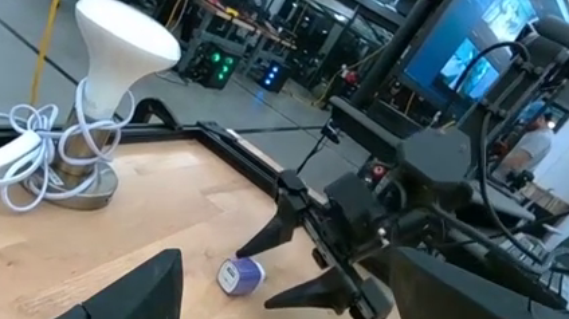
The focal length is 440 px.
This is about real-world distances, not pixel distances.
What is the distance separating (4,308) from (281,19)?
5215 millimetres

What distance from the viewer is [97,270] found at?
32.9cm

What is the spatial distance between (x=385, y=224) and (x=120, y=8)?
30.0 cm

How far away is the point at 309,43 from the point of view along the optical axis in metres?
5.26

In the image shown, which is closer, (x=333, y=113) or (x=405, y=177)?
(x=405, y=177)

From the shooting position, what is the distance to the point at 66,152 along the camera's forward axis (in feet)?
1.21

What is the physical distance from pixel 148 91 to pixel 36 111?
3.22m

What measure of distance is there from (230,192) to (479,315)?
1.813 ft

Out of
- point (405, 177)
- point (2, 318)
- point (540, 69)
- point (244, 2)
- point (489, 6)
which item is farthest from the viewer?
point (244, 2)

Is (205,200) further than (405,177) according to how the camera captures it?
Yes

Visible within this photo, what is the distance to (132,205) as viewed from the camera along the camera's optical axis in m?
0.44

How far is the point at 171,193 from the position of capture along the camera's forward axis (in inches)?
20.08

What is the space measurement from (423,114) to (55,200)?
0.97 metres

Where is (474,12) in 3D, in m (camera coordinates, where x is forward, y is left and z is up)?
(1.053, -0.430, 0.334)

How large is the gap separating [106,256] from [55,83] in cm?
280.9

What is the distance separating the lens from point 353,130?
3.793ft

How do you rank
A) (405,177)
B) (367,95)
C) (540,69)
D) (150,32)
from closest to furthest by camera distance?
(150,32) < (405,177) < (540,69) < (367,95)

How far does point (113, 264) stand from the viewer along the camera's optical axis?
1.130 feet

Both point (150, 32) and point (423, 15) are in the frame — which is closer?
point (150, 32)

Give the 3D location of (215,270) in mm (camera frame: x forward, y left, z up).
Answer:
(424, 69, -110)

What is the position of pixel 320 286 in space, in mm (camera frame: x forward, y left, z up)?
(402, -32, -118)

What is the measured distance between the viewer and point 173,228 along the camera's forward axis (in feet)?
1.47

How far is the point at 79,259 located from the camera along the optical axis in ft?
1.07
